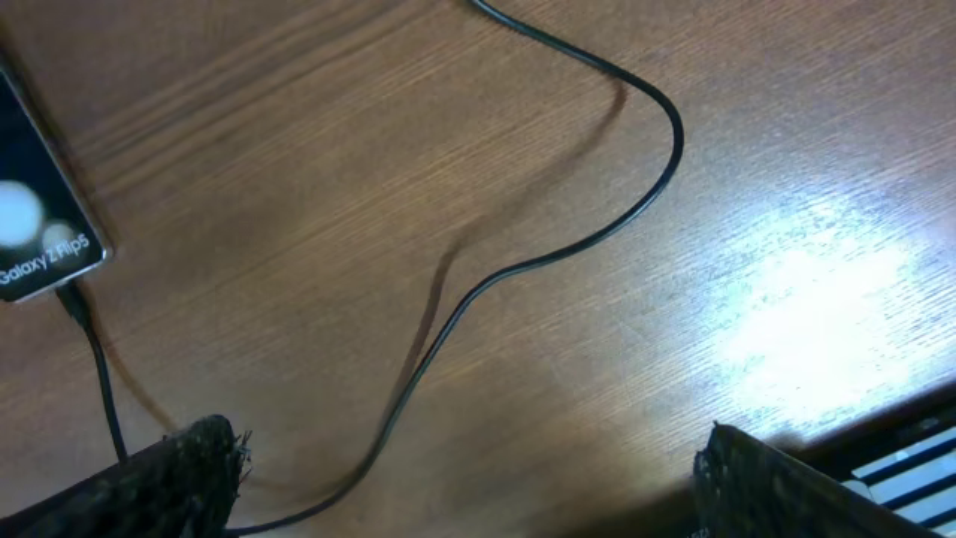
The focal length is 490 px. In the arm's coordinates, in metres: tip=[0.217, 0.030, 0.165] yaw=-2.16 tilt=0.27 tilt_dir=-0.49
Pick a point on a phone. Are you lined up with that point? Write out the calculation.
Phone: at (51, 238)
Going straight down, the gripper lands at: (484, 282)
Offset right in the picture: about -0.243 m
Offset up in the picture: about 0.022 m
Picture right, in the arm's axes = (cos(yaw), sin(yaw)) = (cos(-2.16), sin(-2.16)) = (-0.556, -0.831)
Picture up, in the arm's axes = (-sin(yaw), cos(yaw)) = (0.831, -0.556)
Move = offset right * picture right + offset up * picture up = -0.243 * (-0.556, -0.831) + 0.022 * (0.831, -0.556) = (0.153, 0.190) m
Goal = tip + move = (0.217, 0.030) + (0.153, 0.190) = (0.370, 0.220) m
Distance to move = sqrt(0.153^2 + 0.190^2) = 0.244 m
Lined up (within 0.02 m)? 0.244 >= 0.02, so no
